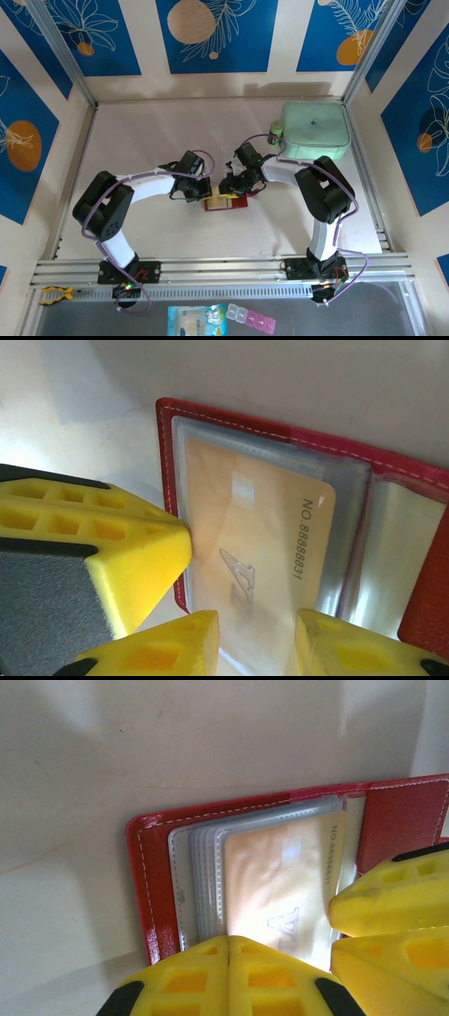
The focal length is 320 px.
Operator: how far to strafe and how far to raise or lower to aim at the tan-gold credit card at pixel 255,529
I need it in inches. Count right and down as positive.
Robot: [0.0, -1.0]
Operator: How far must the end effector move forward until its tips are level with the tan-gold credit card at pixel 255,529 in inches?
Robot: 0.6
